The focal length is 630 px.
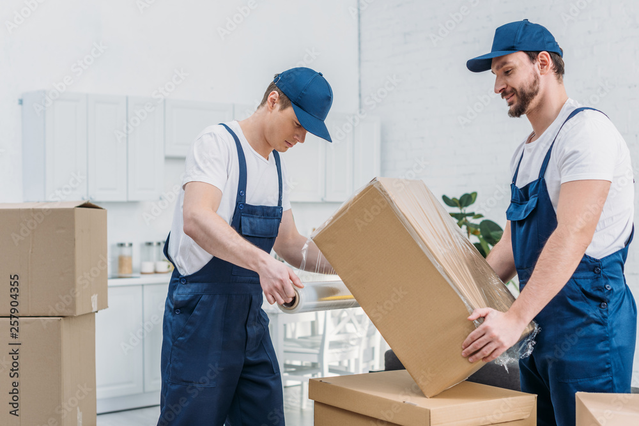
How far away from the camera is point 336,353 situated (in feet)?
13.2

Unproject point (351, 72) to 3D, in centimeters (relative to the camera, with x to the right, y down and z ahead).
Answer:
(31, -139, 620)

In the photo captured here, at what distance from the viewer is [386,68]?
5898mm

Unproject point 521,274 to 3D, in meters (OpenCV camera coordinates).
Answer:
(0.52, 0.16, 1.63)

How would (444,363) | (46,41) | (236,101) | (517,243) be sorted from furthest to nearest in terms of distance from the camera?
(236,101), (46,41), (517,243), (444,363)

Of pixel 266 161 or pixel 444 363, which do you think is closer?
pixel 444 363

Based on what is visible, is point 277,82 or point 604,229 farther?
point 277,82

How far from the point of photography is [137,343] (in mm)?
4297

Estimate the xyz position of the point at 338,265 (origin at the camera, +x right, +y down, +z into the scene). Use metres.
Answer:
(0.04, 0.12, 1.38)

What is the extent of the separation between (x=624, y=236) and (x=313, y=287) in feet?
2.55

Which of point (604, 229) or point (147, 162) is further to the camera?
point (147, 162)

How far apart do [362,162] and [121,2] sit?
2411 millimetres

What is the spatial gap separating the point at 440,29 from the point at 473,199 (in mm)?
1877

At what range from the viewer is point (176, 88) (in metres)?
5.10

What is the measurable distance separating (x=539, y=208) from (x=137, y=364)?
343cm

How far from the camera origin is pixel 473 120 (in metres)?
5.11

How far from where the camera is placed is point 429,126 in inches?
216

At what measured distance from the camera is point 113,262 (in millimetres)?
4684

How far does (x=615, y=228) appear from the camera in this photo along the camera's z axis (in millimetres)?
1530

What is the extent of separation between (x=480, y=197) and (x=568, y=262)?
12.3 feet

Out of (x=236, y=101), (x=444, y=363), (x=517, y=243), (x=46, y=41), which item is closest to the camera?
(x=444, y=363)

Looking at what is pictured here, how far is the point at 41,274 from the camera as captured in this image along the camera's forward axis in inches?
61.7

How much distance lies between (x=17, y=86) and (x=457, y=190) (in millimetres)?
3451
